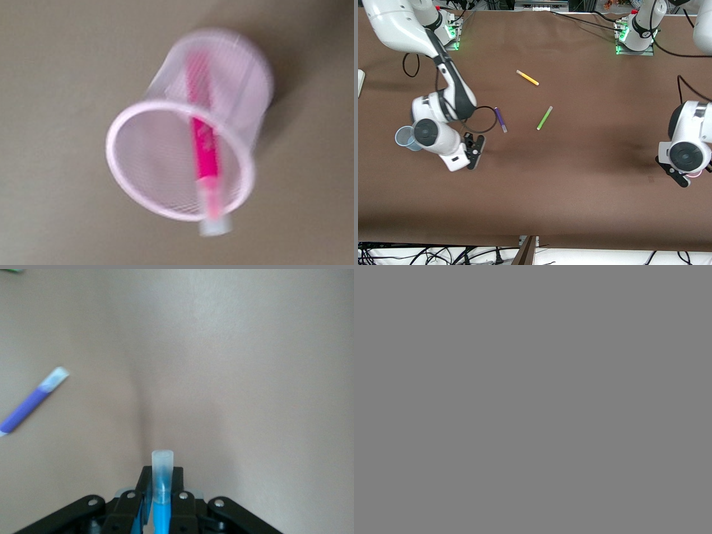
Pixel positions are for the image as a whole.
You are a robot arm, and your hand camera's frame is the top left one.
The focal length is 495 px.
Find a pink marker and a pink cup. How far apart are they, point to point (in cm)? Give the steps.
Pink marker: at (204, 149), depth ≈ 30.7 cm
Pink cup: at (164, 178), depth ≈ 33.2 cm
Difference across the image ≈ 3.3 cm
Depth difference = 33.2 − 30.7 = 2.5 cm
Total distance = √(difference across the image² + depth difference²) = √(3.3² + 2.5²) = 4.1 cm
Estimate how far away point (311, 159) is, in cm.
38.7
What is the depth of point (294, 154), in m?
0.387
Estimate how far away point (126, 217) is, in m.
0.477
